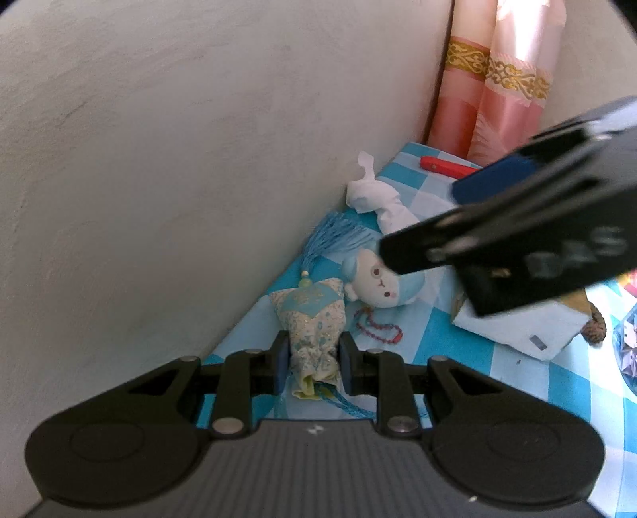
Prompt: So how far away from us is the small blue-and-white plush toy seen at (378, 283) in this picture? [meters]
Response: 0.180

Prompt: How far back from the lens is the floral cloth sachet seen at (315, 331)? [meters]
Response: 0.142

Prompt: Depth-wise, point (406, 403) or the pink curtain seen at (498, 100): which comes first?
Response: point (406, 403)

Prompt: I need to know which is nearer the camera, point (419, 165) or point (301, 383).
Response: point (301, 383)

Prompt: I need to know: is point (398, 284) nearer the camera than point (180, 30) is? Yes or no?
Response: no

Prompt: Estimate depth: point (499, 320). [meters]
Response: 0.168

